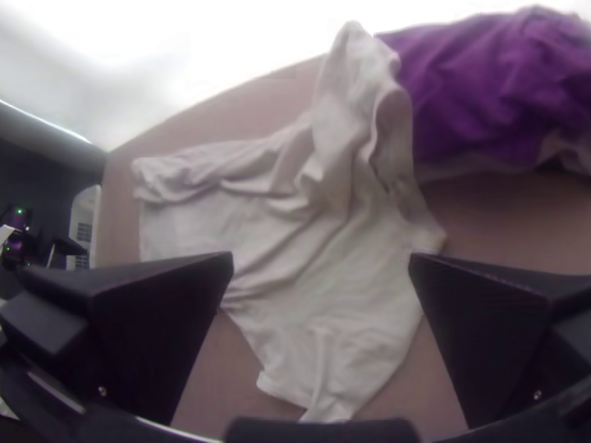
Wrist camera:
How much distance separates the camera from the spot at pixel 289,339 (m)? The spot at pixel 289,339 sits about 0.355 m away.
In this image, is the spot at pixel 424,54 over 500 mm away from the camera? No
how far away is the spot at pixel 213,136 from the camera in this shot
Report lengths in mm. Around 496 mm.
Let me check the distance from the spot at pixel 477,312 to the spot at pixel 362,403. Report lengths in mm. roughly 309 mm
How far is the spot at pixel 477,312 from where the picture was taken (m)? 0.062 m from the camera.
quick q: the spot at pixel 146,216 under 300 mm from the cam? No
